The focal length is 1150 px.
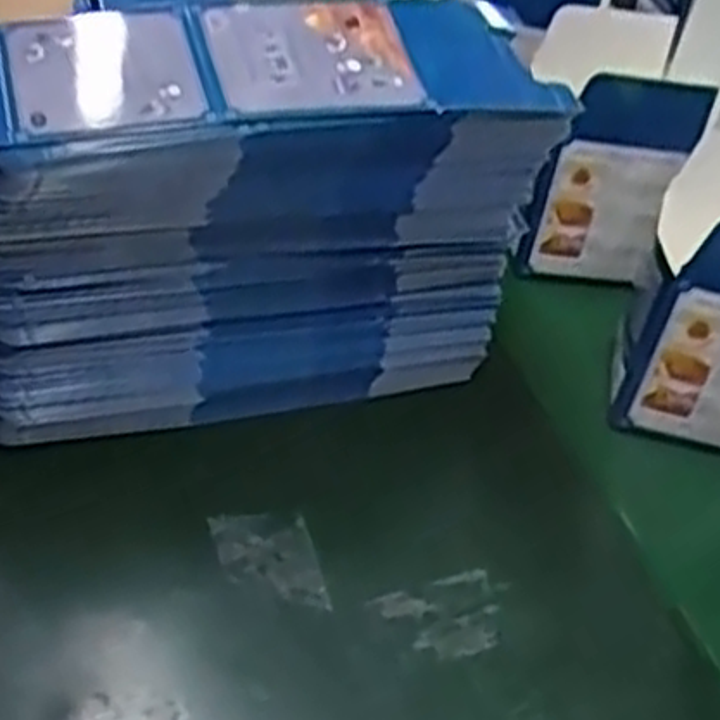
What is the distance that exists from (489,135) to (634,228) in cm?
17.6

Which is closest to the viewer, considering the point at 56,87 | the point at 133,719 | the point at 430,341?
the point at 133,719

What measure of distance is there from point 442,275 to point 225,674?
0.21m

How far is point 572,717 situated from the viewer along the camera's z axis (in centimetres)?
43.7

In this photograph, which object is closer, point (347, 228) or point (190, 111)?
point (190, 111)

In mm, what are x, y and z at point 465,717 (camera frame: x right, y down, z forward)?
(41, 139, 436)

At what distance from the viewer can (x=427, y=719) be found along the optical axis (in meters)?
0.43

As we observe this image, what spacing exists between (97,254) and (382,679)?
20.8 cm

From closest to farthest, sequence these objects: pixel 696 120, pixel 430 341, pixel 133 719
pixel 133 719 < pixel 430 341 < pixel 696 120

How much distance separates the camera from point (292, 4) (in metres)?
0.50

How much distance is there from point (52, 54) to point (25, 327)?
110mm

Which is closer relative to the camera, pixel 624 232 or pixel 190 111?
pixel 190 111

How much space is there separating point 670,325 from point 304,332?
16.8 cm

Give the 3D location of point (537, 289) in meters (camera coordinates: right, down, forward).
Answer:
(0.101, -0.039, 0.666)

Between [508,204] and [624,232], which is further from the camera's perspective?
[624,232]

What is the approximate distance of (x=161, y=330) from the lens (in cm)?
50.7

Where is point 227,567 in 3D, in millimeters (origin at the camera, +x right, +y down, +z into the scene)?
(-57, 88, 480)

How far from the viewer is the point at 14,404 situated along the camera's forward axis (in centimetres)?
49.6

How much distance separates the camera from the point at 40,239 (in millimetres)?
457

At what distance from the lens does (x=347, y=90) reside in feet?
1.57

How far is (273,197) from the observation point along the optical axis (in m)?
0.48

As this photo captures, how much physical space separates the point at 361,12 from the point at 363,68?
0.03 meters

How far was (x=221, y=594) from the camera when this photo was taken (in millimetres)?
472
